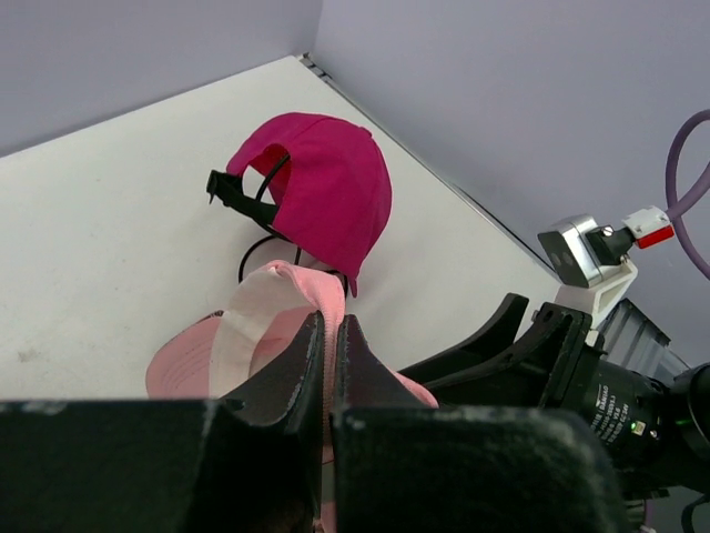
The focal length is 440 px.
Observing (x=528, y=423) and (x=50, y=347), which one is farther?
(x=50, y=347)

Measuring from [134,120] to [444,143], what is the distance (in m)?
0.511

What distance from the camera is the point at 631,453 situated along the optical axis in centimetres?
25.1

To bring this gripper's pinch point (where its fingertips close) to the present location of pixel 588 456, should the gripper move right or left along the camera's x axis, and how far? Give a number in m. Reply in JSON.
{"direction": "right", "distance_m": 0.022}

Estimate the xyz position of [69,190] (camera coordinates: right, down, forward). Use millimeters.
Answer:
(-362, -104, 552)

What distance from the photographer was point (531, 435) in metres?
0.031

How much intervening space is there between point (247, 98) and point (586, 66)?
512 mm

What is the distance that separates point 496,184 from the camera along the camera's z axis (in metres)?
0.768

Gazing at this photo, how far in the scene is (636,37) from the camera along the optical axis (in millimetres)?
529

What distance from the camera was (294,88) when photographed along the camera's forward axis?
77.7cm

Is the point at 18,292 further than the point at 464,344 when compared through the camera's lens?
Yes

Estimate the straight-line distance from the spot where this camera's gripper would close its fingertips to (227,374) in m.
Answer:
0.080

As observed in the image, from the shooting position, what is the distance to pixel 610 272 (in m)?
0.260

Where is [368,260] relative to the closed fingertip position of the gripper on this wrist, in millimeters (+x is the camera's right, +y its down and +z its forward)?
(28, -33, 478)

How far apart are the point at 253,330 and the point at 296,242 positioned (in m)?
0.192

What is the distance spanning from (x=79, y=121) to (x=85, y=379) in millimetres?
369

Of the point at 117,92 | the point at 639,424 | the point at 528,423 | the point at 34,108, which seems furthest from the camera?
the point at 117,92

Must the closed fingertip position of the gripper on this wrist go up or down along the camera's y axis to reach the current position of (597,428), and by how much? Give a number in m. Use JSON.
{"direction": "down", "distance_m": 0.072}

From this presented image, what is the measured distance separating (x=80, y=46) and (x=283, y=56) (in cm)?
37.4

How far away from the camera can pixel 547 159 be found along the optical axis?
26.92 inches

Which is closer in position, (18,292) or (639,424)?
(639,424)

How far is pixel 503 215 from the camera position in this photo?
0.793 m

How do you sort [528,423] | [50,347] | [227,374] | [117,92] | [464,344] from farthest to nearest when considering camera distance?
[117,92], [50,347], [464,344], [227,374], [528,423]

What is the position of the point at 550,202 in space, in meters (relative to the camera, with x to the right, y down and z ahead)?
(0.328, -0.114, 0.719)

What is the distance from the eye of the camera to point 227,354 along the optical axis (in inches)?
7.93

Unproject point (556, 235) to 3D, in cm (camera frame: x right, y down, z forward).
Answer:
(12.7, -2.2, 27.1)
